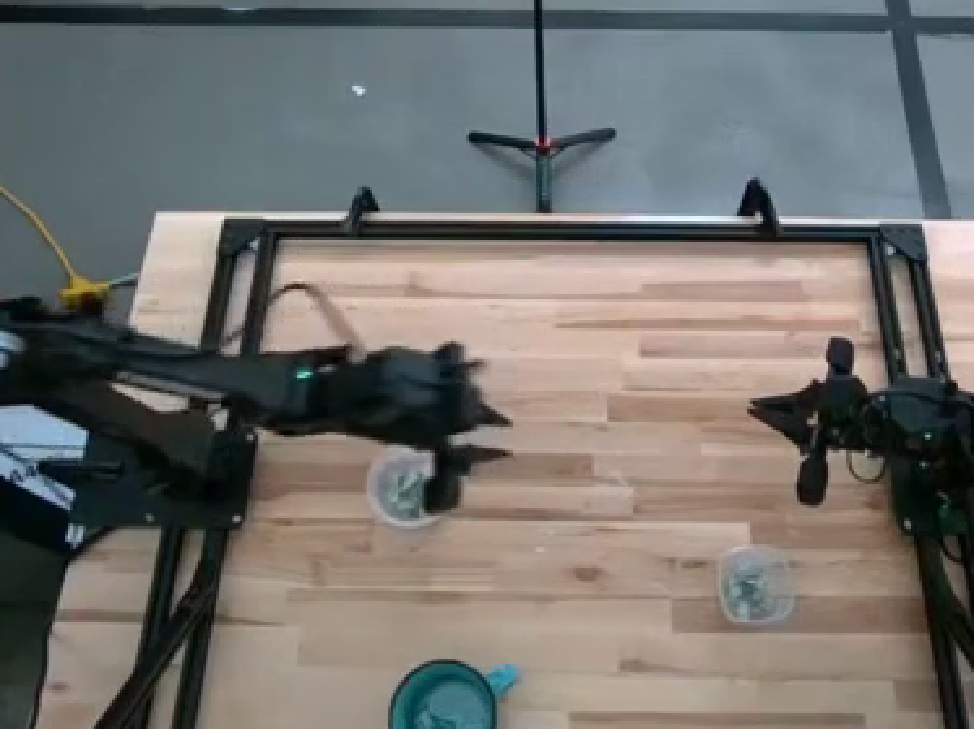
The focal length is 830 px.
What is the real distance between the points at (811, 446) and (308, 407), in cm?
53.4
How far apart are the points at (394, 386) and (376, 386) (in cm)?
1.6
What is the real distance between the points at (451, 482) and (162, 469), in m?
0.322
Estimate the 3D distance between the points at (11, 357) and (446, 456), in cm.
39.7
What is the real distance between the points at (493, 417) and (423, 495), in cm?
12.5
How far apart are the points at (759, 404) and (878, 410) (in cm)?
13.3
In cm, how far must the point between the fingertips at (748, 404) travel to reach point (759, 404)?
1.2
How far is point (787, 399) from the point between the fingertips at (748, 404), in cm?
4.6
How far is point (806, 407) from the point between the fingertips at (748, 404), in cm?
6.4
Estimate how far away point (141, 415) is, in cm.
85.2
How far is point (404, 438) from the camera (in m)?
0.848
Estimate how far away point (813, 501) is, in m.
0.907
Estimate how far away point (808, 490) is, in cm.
88.4
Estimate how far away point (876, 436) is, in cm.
88.1
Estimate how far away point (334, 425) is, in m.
0.776
